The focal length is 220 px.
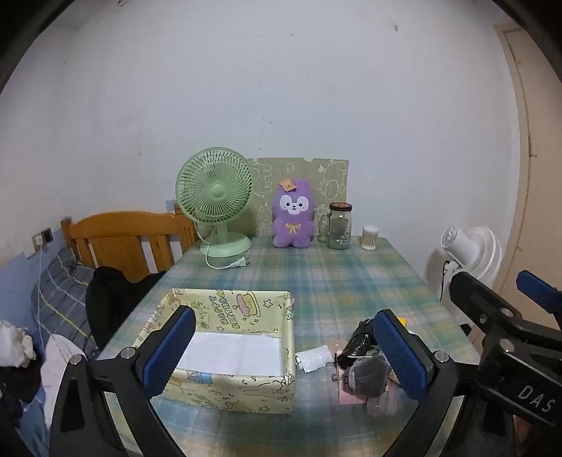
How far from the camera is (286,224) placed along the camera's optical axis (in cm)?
67.1

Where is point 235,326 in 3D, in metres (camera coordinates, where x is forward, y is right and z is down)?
(0.331, -0.078, 0.131)

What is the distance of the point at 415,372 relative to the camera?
61 mm

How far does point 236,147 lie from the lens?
26.48 inches

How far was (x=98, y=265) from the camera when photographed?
2.808 feet

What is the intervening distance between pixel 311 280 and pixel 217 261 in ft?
0.919

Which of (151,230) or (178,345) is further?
(151,230)

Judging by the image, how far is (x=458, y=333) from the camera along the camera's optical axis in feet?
0.986

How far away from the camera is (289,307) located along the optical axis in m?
0.284

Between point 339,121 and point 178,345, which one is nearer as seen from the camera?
point 178,345

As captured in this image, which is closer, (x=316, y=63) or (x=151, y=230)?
(x=316, y=63)

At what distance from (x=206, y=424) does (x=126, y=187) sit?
905 mm

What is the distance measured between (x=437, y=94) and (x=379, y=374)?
0.961m

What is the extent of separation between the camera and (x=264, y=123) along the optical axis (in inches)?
25.13

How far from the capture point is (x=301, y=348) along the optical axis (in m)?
0.327

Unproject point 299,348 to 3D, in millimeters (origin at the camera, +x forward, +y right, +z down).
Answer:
(329, 26, 169)

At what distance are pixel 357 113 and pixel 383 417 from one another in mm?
805
